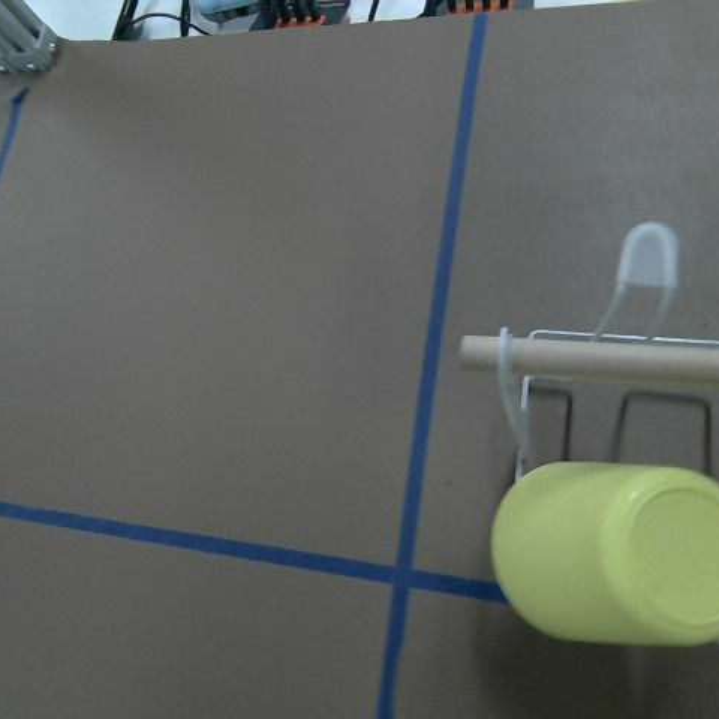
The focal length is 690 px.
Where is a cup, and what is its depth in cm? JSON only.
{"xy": [614, 553], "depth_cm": 22.1}
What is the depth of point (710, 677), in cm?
34.2
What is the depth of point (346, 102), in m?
0.51
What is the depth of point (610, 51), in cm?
46.7
